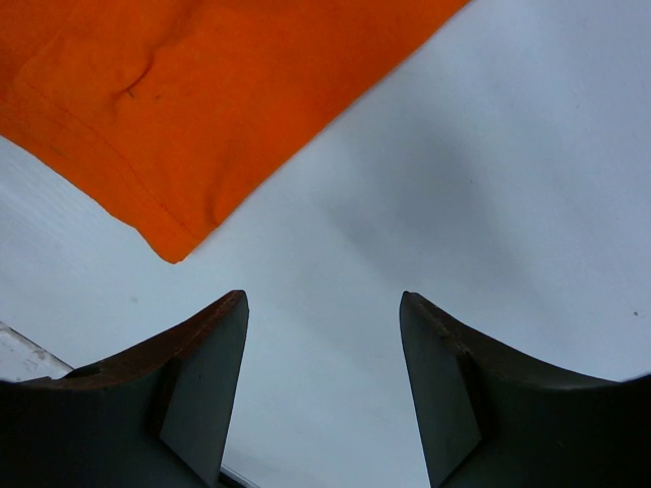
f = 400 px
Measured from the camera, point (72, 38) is 17.1 cm away.
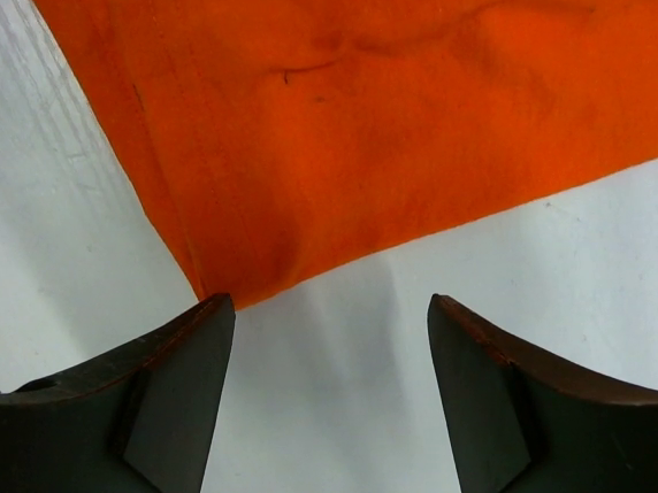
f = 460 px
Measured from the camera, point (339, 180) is 16.6 cm away.
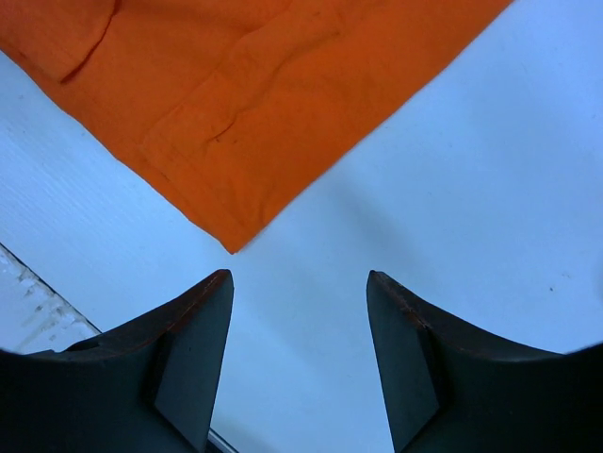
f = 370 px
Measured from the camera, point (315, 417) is 35.8 cm away.
